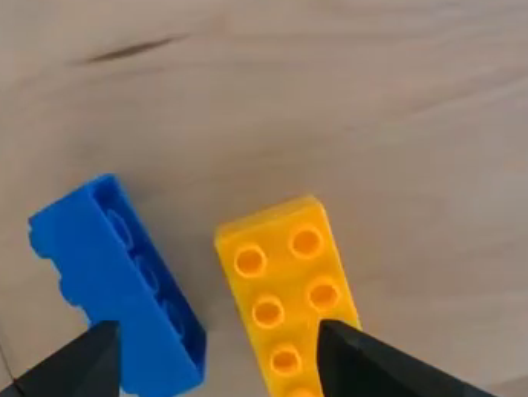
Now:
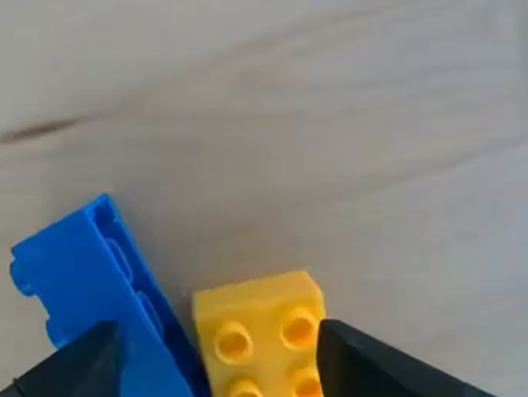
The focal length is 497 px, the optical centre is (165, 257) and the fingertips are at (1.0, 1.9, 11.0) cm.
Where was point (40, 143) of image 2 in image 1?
[123, 65]
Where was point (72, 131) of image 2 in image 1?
[152, 56]
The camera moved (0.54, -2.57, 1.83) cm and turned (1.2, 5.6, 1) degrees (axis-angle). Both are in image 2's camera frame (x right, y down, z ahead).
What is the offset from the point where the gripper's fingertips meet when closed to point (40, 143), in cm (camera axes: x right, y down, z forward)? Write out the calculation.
Match in image 1: (123, 65)
Lens distortion: small
With the camera's turn undone = (123, 65) rotated by (-1.2, -5.6, -1) degrees = (71, 76)
Disparity in y = 76 - 143 = -67 px
Pixels from centre = 76 - 257 = -181 px
Depth = (focal length * move down - pixels from centre * move ahead) / disparity = (497 * (-2.57) - (-181) * 1.83) / (-67) = (-1277.29 - (-331.23)) / (-67) = -946.06 / (-67) = 14.1 cm
Right of the camera = (x - centre x) * depth / focal length = (40 - 165) * 14.1 / 497 = -3.5 cm
Down from the camera = (y - centre y) * depth / focal length = (143 - 257) * 14.1 / 497 = -3.2 cm
From the fingertips = (right, down, depth) - fingertips = (-3.5, -3.2, 14.1) - (1.0, 1.9, 11.0) = (-4.5, -5.1, 3.1) cm
Between the fingers? no
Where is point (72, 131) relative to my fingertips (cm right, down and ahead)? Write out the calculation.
Match in image 1: (152, 56)
Lens distortion: small
With the camera's turn undone = (152, 56) rotated by (-1.2, -5.6, -1) degrees = (100, 67)
Disparity in y = 67 - 131 = -64 px
Pixels from centre = 67 - 257 = -190 px
Depth = (focal length * move down - pixels from centre * move ahead) / disparity = (497 * (-2.57) - (-190) * 1.83) / (-64) = (-1277.29 - (-347.7)) / (-64) = -929.59 / (-64) = 14.5 cm
Right of the camera = (x - centre x) * depth / focal length = (72 - 165) * 14.5 / 497 = -2.7 cm
Down from the camera = (y - centre y) * depth / focal length = (131 - 257) * 14.5 / 497 = -3.7 cm
From the fingertips = (right, down, depth) - fingertips = (-2.7, -3.7, 14.5) - (1.0, 1.9, 11.0) = (-3.7, -5.6, 3.5) cm
Between the fingers? no
